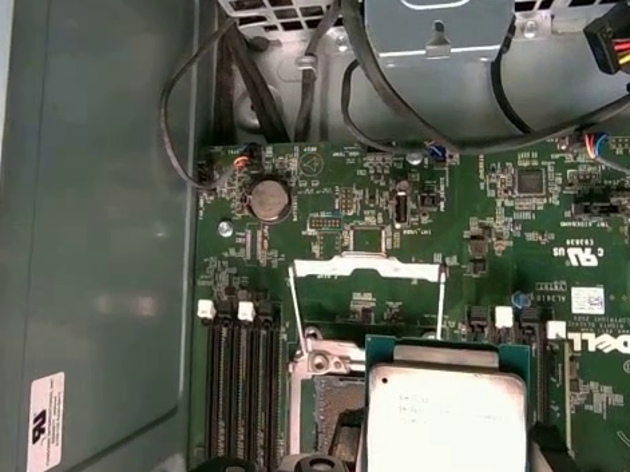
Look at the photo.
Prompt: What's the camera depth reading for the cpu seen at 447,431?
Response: 14.3 cm

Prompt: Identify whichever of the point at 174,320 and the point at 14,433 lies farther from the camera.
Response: The point at 174,320

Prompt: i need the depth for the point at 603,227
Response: 24.2 cm

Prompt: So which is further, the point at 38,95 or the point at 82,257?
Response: The point at 82,257

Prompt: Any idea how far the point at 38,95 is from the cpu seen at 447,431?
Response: 15.4 cm

